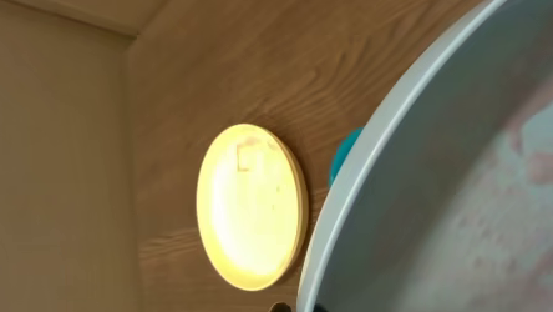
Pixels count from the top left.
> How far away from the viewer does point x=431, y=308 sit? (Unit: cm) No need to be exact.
That's 12cm.
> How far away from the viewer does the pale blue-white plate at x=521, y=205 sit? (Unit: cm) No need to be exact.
That's 12cm.
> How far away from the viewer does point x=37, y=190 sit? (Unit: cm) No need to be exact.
That's 65cm.
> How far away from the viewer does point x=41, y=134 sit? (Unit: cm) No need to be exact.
That's 68cm.
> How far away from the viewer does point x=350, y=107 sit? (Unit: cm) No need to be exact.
That's 38cm.
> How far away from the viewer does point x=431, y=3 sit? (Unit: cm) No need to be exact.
That's 33cm.
